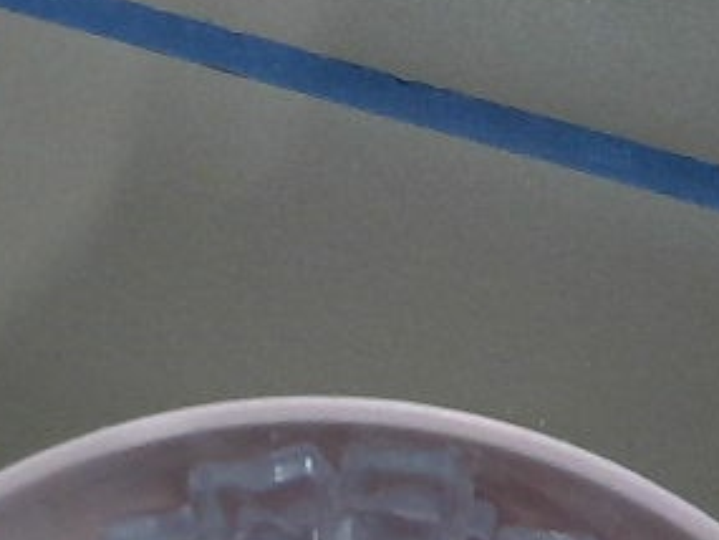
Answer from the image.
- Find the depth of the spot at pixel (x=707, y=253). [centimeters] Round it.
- The camera is 26 centimeters from the spot at pixel (x=707, y=253).
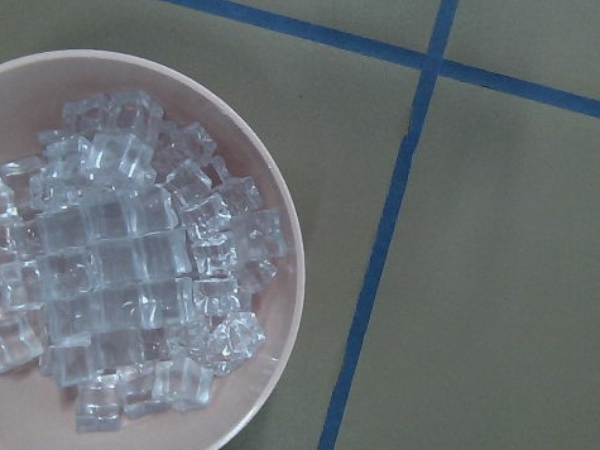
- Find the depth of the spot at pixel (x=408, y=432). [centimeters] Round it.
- The camera is 36 centimeters from the spot at pixel (x=408, y=432).
